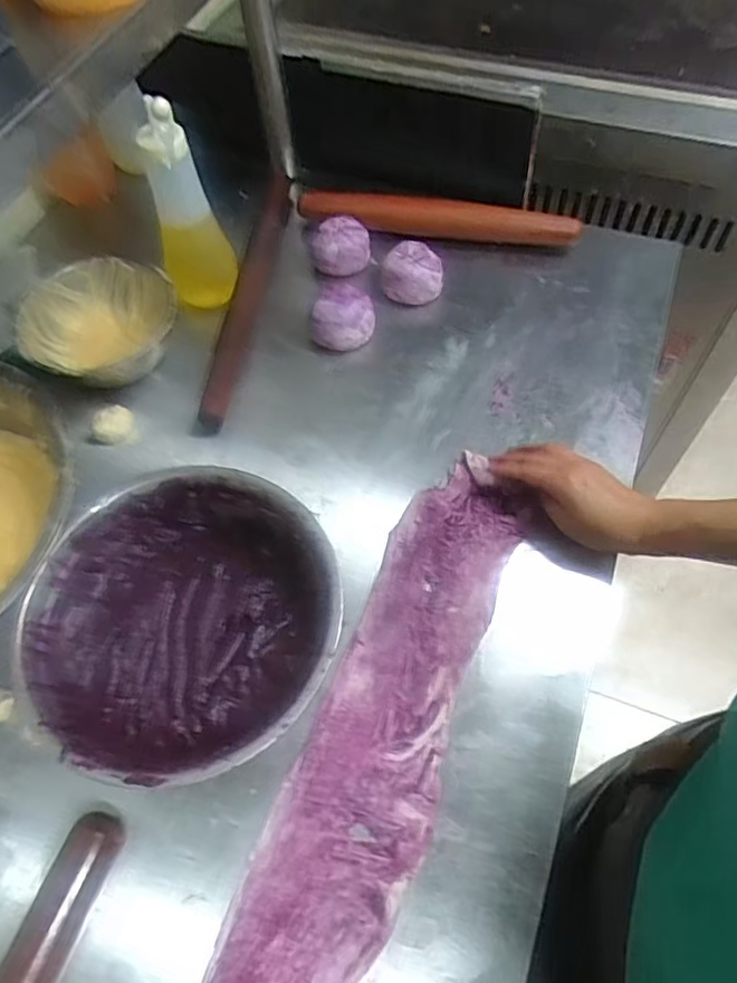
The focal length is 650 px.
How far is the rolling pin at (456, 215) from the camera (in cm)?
78.8
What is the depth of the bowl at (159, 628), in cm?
53.5
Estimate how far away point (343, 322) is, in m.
0.709
